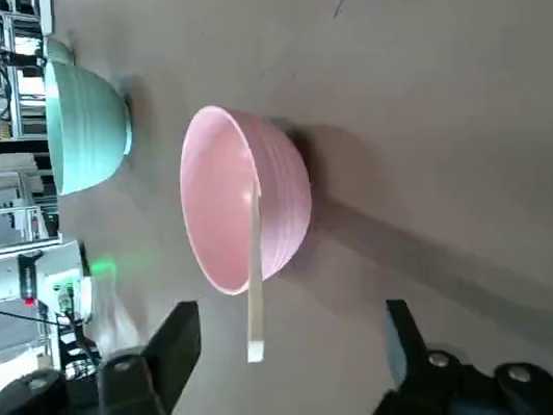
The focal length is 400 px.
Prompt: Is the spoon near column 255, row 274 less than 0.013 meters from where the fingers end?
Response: no

